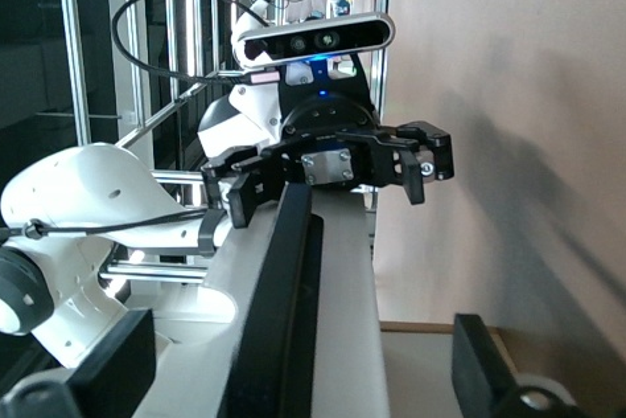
Where is the bar located at (278, 334) left-right relative to the gripper fingers, and how far? No need to be exact.
Answer: 0.01 m to the left
How far back from the lens is the bar located at (278, 334)? No need to be exact.
Answer: 0.16 m
